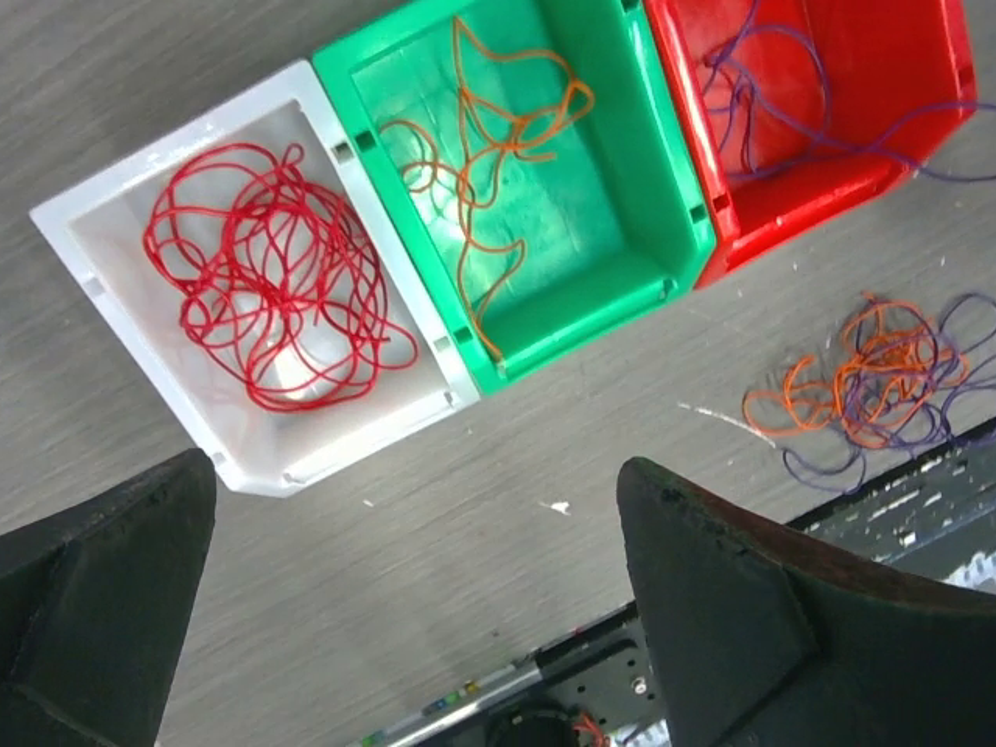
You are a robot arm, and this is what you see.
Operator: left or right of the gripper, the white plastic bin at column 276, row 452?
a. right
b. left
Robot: b
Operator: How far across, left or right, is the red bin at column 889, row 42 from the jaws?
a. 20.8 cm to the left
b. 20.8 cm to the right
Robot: b
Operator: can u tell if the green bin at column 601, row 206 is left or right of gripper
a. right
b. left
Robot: a
